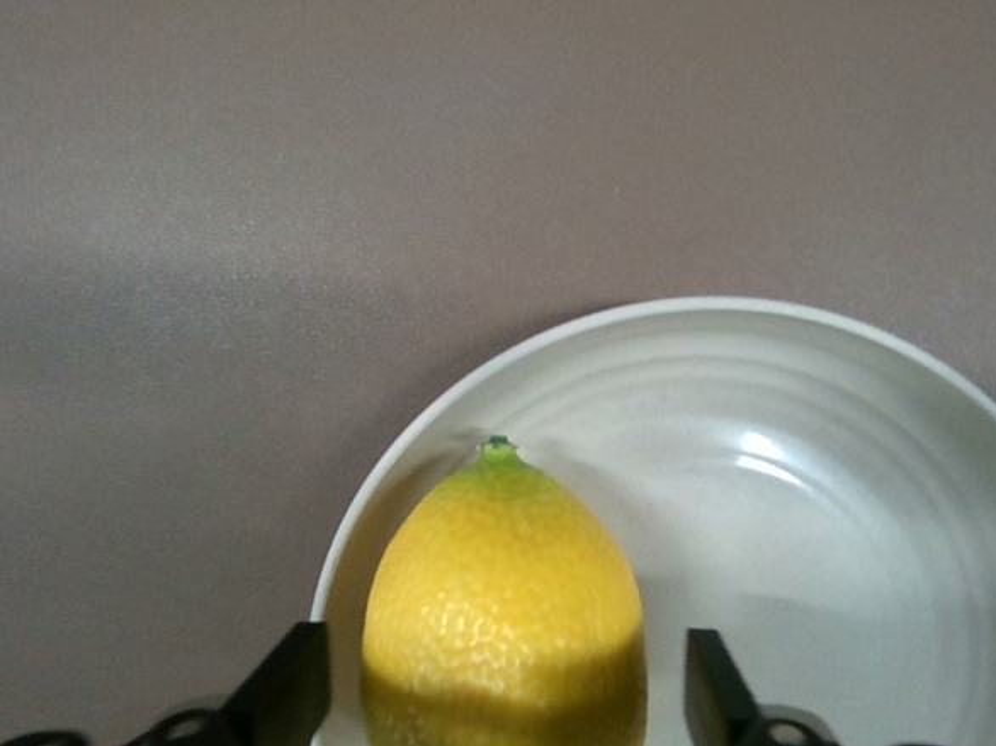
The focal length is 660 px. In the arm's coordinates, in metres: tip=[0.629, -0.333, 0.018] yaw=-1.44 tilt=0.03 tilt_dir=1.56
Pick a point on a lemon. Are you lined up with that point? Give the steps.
Lemon: at (502, 612)
Where the gripper would land: (507, 664)
Error right in the image ≈ 0.003 m
Error up in the image ≈ 0.029 m
Image right, in the arm's axes = (cos(yaw), sin(yaw)) = (cos(-1.44), sin(-1.44)) = (0.130, -0.991)
Image up, in the arm's axes = (-sin(yaw), cos(yaw)) = (0.991, 0.130)
Move = error right · image right + error up · image up = 0.003 · (0.130, -0.991) + 0.029 · (0.991, 0.130) = (0.029, 0.001) m
New position = tip + move = (0.629, -0.333) + (0.029, 0.001) = (0.658, -0.332) m
Length of the move = √(0.029² + 0.001²) = 0.029 m
Lined up (within 0.02 m)? 0.029 ≥ 0.02, so no
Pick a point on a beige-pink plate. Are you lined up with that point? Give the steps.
Beige-pink plate: at (816, 561)
Where the gripper would land: (507, 664)
Error right in the image ≈ 0.081 m
Error up in the image ≈ 0.022 m
Image right, in the arm's axes = (cos(yaw), sin(yaw)) = (cos(-1.44), sin(-1.44)) = (0.130, -0.991)
Image up, in the arm's axes = (-sin(yaw), cos(yaw)) = (0.991, 0.130)
Move = error right · image right + error up · image up = 0.081 · (0.130, -0.991) + 0.022 · (0.991, 0.130) = (0.032, -0.077) m
New position = tip + move = (0.629, -0.333) + (0.032, -0.077) = (0.661, -0.410) m
Length of the move = √(0.032² + (-0.077)²) = 0.083 m
Lined up (within 0.02 m)? 0.083 ≥ 0.02, so no
